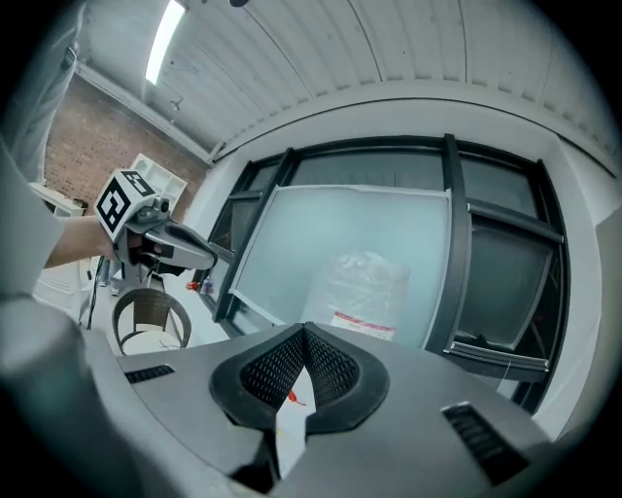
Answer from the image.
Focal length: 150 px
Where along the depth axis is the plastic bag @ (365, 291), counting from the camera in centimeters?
It's roughly 29.1 cm from the lens.
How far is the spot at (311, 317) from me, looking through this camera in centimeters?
I'd estimate 34.3 cm.
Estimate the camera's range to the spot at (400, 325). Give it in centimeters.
It's about 68.7 cm away.
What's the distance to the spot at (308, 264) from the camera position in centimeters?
108.2 cm from the camera.
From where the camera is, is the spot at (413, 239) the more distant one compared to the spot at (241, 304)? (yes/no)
No.
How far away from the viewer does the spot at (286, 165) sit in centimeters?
Approximately 158.8 cm.
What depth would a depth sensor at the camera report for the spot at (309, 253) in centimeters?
I'd estimate 110.5 cm.
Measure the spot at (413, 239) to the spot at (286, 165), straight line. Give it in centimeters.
They're about 153.1 cm apart.
